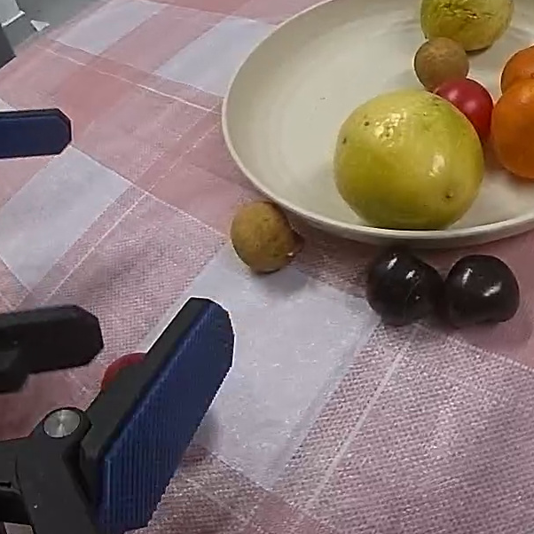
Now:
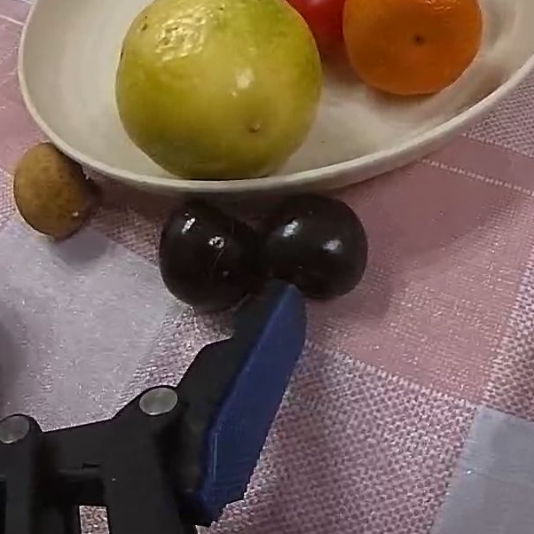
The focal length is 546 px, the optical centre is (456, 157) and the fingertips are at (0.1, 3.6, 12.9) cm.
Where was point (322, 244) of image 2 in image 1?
[489, 276]
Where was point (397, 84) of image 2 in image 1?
[529, 170]
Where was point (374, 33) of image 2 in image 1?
[516, 134]
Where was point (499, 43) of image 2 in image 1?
out of view
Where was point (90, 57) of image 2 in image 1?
[276, 137]
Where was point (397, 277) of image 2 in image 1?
[533, 304]
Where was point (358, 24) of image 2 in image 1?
[505, 128]
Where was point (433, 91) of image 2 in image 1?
out of view
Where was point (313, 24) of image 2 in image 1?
[476, 127]
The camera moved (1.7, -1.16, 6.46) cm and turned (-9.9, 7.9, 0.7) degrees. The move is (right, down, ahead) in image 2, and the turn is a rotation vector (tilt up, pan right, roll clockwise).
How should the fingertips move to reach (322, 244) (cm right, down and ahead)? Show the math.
Match in image 1: (489, 276)
Lens distortion: small
Without the rotation = (489, 276) rotated by (9.9, -7.9, -0.7) degrees = (414, 180)
Disparity in x = 414 − 322 = 92 px
Pixels from centre = 414 − 456 = -42 px
Depth = (focal length × move right − pixels from centre × move ahead) ÷ disparity = (546 × 1.7 − (-42) × 6.46) ÷ 92 = (928.2 − (-271.32)) ÷ 92 = 1199.52 ÷ 92 = 13.0 cm
Right of the camera ≈ -3.3 cm
Down from the camera ≈ 2.2 cm
From the fingertips = (right, down, depth) − fingertips = (-3.3, 2.2, 13.0) − (0.1, 3.6, 12.9) = (-3.4, -1.4, 0.1) cm
Would the fingertips close on that exact spot? maybe
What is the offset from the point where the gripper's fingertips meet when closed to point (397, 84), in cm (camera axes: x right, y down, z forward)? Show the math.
Match in image 1: (529, 170)
Lens distortion: small
Without the rotation = (529, 170) rotated by (9.9, -7.9, -0.7) degrees = (453, 75)
Disparity in x = 453 − 397 = 56 px
Pixels from centre = 453 − 456 = -3 px
Depth = (focal length × move right − pixels from centre × move ahead) ÷ disparity = (546 × 1.7 − (-3) × 6.46) ÷ 56 = (928.2 − (-19.38)) ÷ 56 = 947.58 ÷ 56 = 16.9 cm
Right of the camera = (x − centre x) × depth ÷ focal length = (397 − 456) × 16.9 ÷ 546 = -1.8 cm
Down from the camera = (y − centre y) × depth ÷ focal length = (84 − 157) × 16.9 ÷ 546 = -2.3 cm
From the fingertips = (right, down, depth) − fingertips = (-1.8, -2.3, 16.9) − (0.1, 3.6, 12.9) = (-1.9, -5.9, 4.0) cm
Would the fingertips close on that exact spot? no
